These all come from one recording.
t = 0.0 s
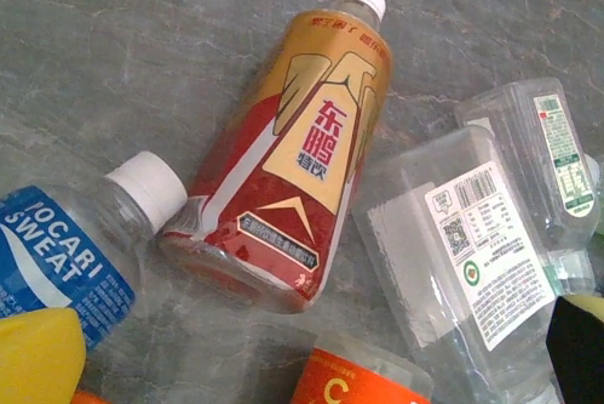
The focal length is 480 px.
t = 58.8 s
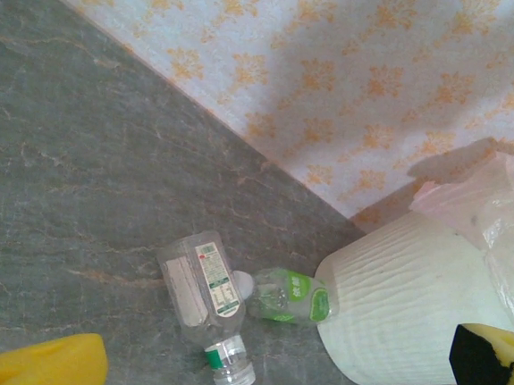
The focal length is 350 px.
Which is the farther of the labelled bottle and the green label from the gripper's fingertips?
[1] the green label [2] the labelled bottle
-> [1] the green label
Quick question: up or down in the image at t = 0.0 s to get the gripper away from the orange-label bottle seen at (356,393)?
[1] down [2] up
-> [2] up
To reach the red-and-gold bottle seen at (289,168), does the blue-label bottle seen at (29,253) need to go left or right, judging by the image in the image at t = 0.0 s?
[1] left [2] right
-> [2] right
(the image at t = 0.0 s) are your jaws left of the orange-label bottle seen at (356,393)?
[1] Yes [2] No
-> [1] Yes
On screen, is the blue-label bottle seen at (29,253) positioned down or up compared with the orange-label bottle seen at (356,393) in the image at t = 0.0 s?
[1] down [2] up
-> [2] up
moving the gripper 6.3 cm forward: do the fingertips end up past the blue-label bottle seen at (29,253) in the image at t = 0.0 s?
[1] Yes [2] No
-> [1] Yes
